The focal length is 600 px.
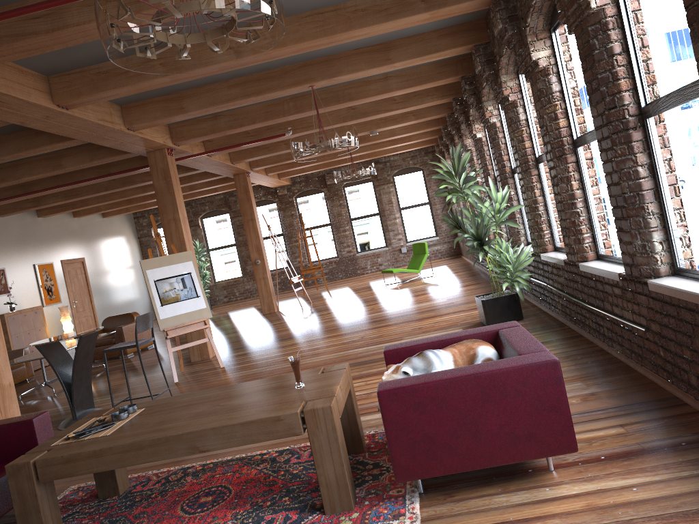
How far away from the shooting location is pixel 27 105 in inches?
214

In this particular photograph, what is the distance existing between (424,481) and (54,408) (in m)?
5.92

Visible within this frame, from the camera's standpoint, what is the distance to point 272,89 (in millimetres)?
6987

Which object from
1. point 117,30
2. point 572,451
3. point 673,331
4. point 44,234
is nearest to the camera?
point 117,30

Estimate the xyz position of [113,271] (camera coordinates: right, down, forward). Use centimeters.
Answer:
(-638, 102, 1635)

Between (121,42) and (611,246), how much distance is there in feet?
12.7

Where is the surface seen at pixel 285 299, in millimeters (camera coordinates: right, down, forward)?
(-1659, 1694, 15720)

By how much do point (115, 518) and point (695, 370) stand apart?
133 inches

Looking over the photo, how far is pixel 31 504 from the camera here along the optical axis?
3.12 metres

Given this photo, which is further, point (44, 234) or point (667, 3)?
point (44, 234)

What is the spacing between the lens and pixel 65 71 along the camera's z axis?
568cm

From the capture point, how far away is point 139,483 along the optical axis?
158 inches

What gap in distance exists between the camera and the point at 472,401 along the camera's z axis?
111 inches

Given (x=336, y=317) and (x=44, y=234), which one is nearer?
(x=336, y=317)

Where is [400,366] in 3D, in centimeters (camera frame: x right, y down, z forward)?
(28, 72, 329)

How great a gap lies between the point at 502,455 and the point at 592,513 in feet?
1.44

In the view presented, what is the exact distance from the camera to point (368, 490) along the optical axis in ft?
10.4

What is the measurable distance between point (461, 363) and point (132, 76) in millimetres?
4108

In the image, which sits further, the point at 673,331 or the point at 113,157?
the point at 113,157

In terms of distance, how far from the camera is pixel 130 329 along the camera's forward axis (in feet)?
36.0

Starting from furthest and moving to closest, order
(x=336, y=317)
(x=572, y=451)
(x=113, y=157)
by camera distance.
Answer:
(x=336, y=317) → (x=113, y=157) → (x=572, y=451)

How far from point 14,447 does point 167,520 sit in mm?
1403

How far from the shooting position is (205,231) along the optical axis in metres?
18.3
